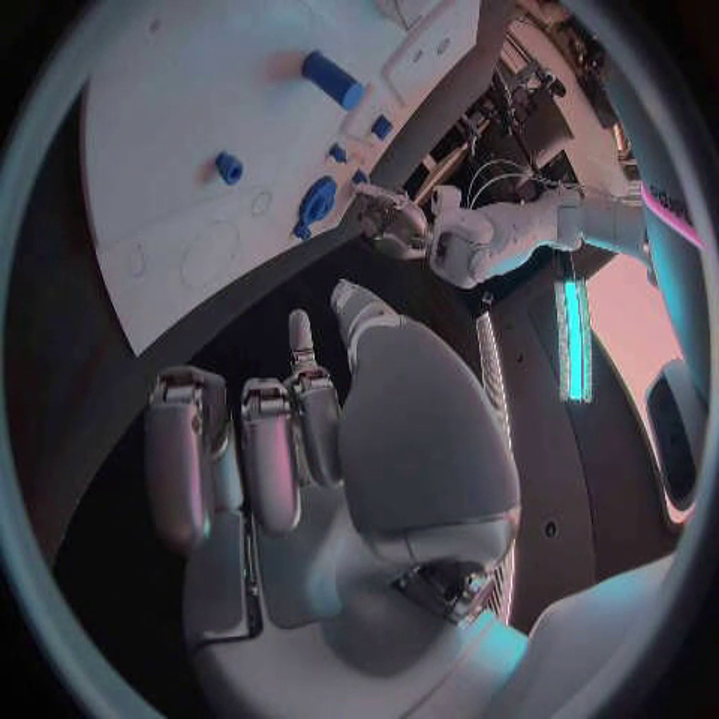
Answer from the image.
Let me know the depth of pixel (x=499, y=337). 208.0 cm
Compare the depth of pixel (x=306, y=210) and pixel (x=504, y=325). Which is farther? pixel (x=504, y=325)
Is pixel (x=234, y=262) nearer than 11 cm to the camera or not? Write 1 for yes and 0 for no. 0
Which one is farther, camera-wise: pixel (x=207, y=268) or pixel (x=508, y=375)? pixel (x=508, y=375)
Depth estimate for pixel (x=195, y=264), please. 13.5 cm
